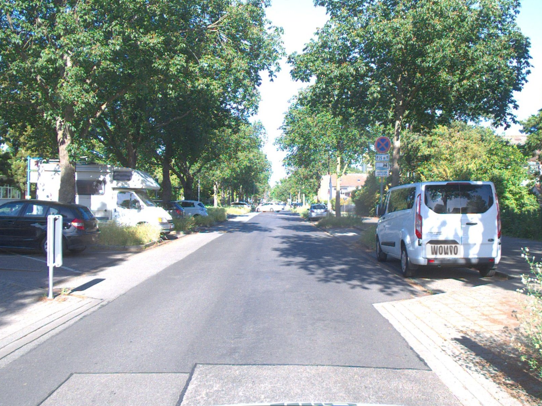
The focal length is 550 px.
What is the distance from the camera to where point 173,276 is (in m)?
11.5

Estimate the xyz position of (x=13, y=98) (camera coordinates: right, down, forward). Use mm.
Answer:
(-10985, -4227, 23558)

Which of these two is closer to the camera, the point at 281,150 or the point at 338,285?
the point at 338,285

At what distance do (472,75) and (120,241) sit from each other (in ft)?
42.0

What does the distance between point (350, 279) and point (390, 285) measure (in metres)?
0.85

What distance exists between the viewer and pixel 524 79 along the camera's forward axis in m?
20.0

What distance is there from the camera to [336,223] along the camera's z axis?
35722 millimetres

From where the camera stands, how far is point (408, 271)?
11795 millimetres

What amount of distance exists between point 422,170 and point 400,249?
2648 cm

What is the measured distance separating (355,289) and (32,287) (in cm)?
595

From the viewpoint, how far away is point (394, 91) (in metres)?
23.6

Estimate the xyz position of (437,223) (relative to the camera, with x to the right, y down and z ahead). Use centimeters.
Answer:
(337, 39, 1102)

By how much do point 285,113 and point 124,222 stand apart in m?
20.1

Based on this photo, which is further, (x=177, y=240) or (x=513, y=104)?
(x=177, y=240)

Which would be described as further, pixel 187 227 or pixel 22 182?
pixel 22 182

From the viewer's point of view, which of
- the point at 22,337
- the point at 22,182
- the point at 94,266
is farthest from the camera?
the point at 22,182

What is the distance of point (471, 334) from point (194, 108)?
21.6 meters

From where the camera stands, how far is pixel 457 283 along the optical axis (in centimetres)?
1119

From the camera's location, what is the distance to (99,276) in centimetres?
1188

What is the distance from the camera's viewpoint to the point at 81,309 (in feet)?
26.6

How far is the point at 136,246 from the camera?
17761mm

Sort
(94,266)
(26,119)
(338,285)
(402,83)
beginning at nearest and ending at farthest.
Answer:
(338,285), (94,266), (402,83), (26,119)

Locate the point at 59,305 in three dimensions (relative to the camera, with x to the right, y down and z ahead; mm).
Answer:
(-3149, 1460, 8251)
